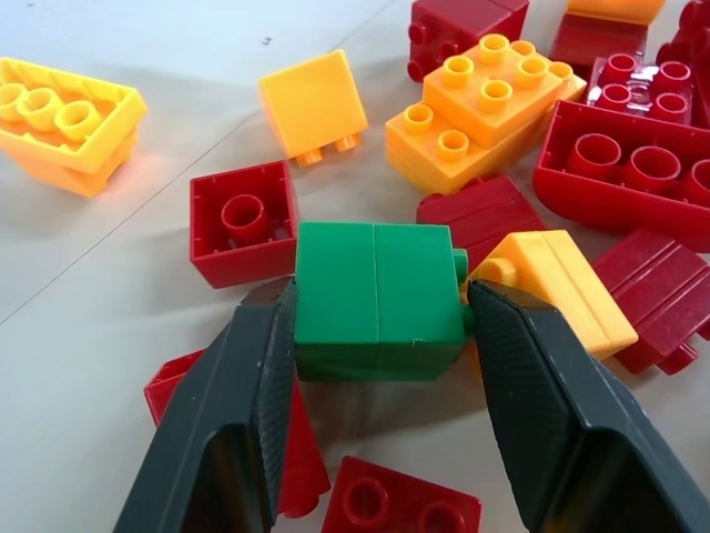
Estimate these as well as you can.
**I'm trying to tell which is farther from the camera, point (670, 334) or point (597, 88).**
point (597, 88)

**what's the real distance point (668, 381) to point (681, 41)
Round it. Write numbers in words.**
five inches

**Determine the distance from point (363, 126) to point (670, 334). Round it. Write numbers in words.**
four inches

**Where along the depth axis is point (668, 381), counting from the camera? Round it. Write numbers in words.**
four inches

